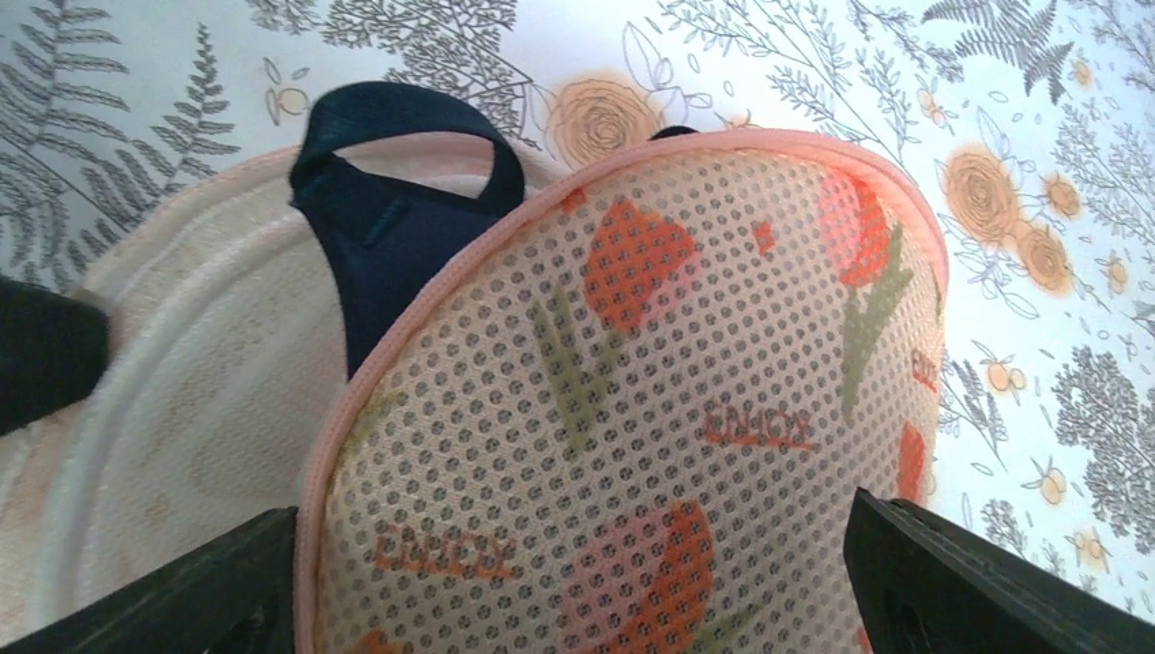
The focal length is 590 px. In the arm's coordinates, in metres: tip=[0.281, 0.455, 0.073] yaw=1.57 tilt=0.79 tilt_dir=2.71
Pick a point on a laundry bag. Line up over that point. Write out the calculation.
Laundry bag: pixel (631, 401)
Going straight down, the gripper lands at: (591, 540)
Error right in the image ≈ 0.004 m
Error up in the image ≈ 0.022 m
Image right, in the arm's axes = (cos(yaw), sin(yaw)) = (cos(1.57), sin(1.57)) = (0.001, 1.000)
Image up, in the arm's axes = (-sin(yaw), cos(yaw)) = (-1.000, 0.001)
Move = error right · image right + error up · image up = 0.004 · (0.001, 1.000) + 0.022 · (-1.000, 0.001) = (-0.022, 0.004) m
Target = tip + move = (0.281, 0.455) + (-0.022, 0.004) = (0.259, 0.459) m
Length of the move = √((-0.022)² + 0.004²) = 0.022 m
Lined up to begin with (within 0.02 m)? 0.022 ≥ 0.02, so no
